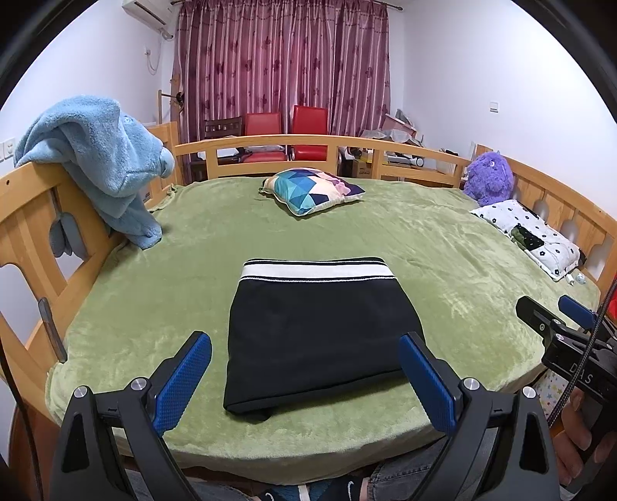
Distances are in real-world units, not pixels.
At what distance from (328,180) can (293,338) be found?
74.0 cm

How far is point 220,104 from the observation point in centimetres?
191.5

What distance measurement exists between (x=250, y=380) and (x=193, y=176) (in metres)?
2.020

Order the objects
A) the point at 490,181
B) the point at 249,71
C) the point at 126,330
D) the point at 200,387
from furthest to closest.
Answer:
the point at 249,71, the point at 490,181, the point at 126,330, the point at 200,387

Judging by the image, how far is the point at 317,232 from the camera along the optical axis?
741 mm

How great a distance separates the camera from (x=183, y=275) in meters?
0.537

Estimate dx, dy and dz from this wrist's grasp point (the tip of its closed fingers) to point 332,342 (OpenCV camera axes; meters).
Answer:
(0.043, 0.077, 0.218)

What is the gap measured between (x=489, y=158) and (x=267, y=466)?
1774 millimetres

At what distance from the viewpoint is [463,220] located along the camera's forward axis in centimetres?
94.6

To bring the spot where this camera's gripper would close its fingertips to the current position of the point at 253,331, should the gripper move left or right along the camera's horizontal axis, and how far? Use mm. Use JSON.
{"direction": "left", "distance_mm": 82}

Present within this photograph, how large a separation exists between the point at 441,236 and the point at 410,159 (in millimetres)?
1763

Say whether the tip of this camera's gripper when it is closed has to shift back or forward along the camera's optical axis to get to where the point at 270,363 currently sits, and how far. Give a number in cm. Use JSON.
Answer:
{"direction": "forward", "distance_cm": 18.6}

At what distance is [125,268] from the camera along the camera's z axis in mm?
547

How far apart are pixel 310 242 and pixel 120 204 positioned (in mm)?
582

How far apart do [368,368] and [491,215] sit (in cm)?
121.1

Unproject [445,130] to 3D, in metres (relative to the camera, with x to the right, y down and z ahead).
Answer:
(1.279, -1.250, 1.611)

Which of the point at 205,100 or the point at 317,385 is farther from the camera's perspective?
the point at 205,100

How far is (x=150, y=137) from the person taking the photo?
512 mm

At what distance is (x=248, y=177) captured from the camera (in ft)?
3.853

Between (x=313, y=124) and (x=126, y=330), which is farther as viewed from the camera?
(x=313, y=124)

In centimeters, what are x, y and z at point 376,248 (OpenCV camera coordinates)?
(21.1, -5.7, 67.4)

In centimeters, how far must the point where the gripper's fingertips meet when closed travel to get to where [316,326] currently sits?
24.9

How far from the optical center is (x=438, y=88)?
4.958ft

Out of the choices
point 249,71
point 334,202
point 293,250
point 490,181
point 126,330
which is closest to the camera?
point 126,330

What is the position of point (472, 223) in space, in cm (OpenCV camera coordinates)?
(81.3, -21.6, 92.6)

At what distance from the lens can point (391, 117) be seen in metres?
2.016
